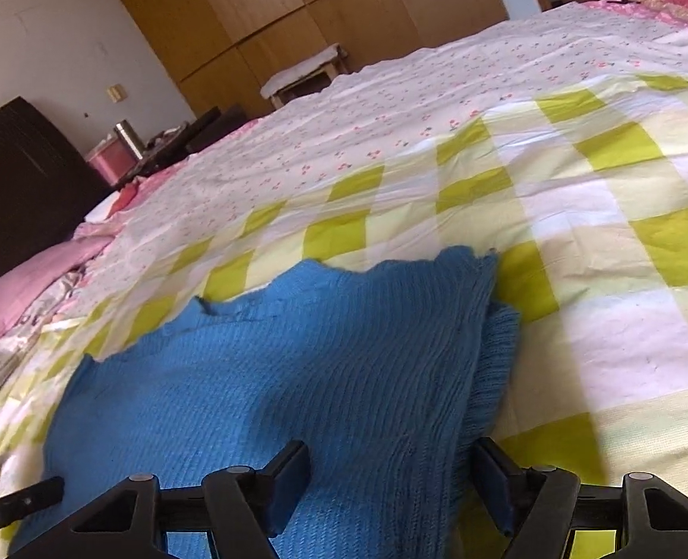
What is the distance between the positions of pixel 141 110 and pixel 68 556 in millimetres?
2334

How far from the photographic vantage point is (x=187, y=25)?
197.1 cm

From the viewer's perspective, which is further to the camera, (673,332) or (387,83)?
(387,83)

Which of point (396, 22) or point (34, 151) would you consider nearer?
point (34, 151)

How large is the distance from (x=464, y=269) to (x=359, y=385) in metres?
0.09

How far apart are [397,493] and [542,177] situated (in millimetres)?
228

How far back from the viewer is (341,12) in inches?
72.83

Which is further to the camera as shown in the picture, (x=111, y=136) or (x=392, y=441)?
(x=111, y=136)

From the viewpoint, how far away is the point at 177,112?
87.07 inches

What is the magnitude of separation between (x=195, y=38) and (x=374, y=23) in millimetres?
927

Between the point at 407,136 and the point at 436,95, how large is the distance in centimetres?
13.8

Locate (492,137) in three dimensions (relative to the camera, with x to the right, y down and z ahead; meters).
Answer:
(0.127, -0.128, 0.362)

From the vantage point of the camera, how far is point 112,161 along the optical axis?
59.10 inches

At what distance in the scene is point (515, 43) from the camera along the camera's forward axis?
23.53 inches

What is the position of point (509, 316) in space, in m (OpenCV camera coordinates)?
(0.072, 0.015, 0.185)

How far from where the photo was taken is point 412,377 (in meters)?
0.17

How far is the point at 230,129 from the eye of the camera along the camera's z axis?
1.62 m

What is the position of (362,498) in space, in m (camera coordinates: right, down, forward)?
(0.005, 0.071, 0.132)

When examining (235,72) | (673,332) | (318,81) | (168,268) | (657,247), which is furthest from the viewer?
(235,72)

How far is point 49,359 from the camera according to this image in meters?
0.61

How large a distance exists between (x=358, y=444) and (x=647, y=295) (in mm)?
145

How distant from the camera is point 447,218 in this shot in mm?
284

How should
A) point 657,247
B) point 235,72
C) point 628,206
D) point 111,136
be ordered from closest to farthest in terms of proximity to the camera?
point 657,247 → point 628,206 → point 111,136 → point 235,72
